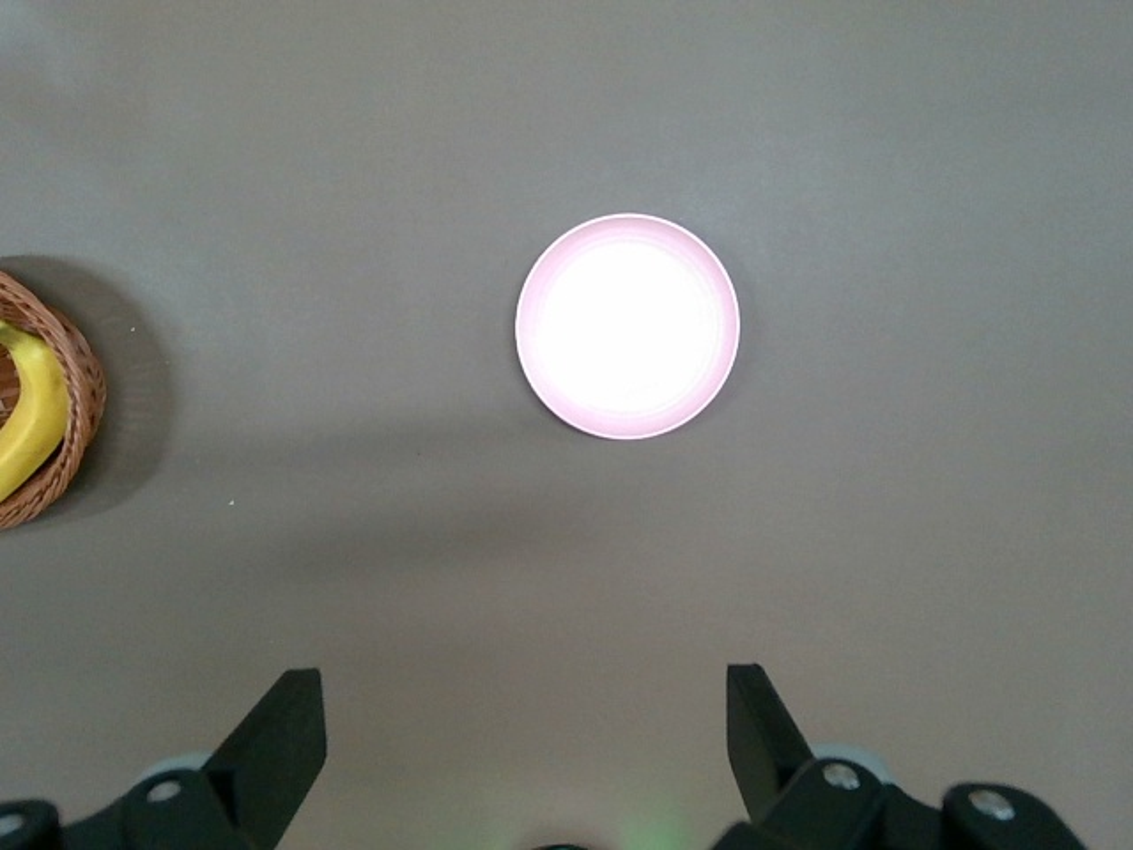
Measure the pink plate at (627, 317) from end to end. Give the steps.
Real span ≈ 19.7 cm
Opposite edges: (627, 215), (627, 438)
Apparent span = 438 − 215 = 223 px
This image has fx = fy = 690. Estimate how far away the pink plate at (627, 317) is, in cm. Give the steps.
Distance = focal length × real span / apparent span = 690 × 19.7 / 223 = 61.0 cm
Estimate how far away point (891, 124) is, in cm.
59.2
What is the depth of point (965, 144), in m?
0.59
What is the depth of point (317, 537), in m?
0.67
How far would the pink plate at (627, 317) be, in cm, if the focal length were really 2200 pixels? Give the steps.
Distance = focal length × real span / apparent span = 2200 × 19.7 / 223 = 194.3 cm
